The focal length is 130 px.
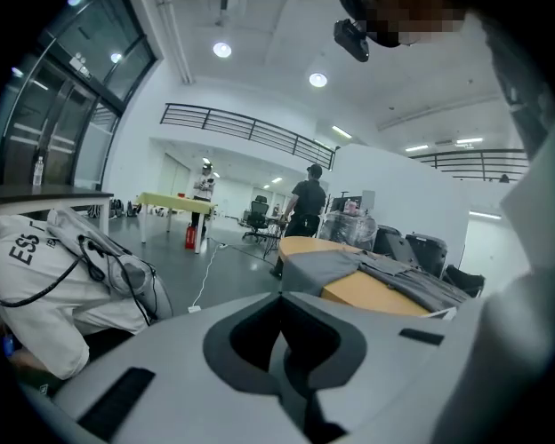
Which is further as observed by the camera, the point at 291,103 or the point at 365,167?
the point at 291,103

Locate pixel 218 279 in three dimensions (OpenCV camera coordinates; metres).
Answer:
(-0.660, 0.639, 1.359)

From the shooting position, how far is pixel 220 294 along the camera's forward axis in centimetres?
111.2

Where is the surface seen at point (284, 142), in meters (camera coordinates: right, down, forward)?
(0.223, -2.681, 4.156)

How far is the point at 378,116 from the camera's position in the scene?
4186 millimetres

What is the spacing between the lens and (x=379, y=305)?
0.209 m

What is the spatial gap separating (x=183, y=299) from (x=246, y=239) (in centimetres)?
264.4

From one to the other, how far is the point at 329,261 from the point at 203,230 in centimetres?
293.1

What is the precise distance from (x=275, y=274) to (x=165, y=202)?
1.864 m

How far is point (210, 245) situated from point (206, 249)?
0.700 ft

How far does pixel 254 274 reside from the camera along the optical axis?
1.692 m

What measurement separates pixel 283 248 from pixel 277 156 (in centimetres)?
415.4

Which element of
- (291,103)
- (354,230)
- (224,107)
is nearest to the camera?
(354,230)

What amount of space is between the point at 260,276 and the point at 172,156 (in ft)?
20.482

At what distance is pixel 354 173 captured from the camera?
3466 mm

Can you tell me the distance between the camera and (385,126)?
14.347 feet

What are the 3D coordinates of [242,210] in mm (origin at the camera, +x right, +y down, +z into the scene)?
(-2059, -709, 7735)

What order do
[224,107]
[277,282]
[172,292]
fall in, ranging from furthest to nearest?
[224,107] > [277,282] > [172,292]

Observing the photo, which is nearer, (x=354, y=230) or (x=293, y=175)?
(x=354, y=230)

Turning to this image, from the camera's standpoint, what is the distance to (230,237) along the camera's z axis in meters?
3.310

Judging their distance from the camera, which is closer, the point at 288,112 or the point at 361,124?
the point at 288,112

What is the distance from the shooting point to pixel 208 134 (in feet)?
11.087

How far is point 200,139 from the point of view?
333.7cm
